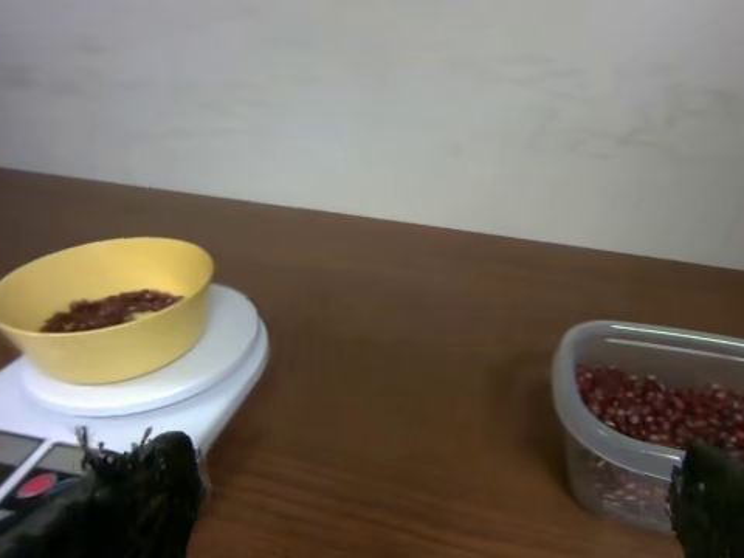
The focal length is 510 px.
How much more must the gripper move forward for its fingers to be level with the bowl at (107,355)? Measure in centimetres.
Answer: I'd say 15.9 cm.
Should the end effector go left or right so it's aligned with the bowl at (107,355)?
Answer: Easy: left.
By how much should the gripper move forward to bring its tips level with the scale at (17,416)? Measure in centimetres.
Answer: Roughly 15.5 cm.
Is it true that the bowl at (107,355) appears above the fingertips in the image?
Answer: Yes.
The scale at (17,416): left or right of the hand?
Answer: The scale at (17,416)? left.
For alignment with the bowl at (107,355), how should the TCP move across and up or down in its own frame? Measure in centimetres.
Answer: The alignment correction needed for the bowl at (107,355) in the end effector's frame is 18.5 cm to the left and 8.1 cm down.
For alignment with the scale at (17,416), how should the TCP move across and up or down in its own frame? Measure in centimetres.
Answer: Shift 24.6 cm to the left and 12.1 cm down.
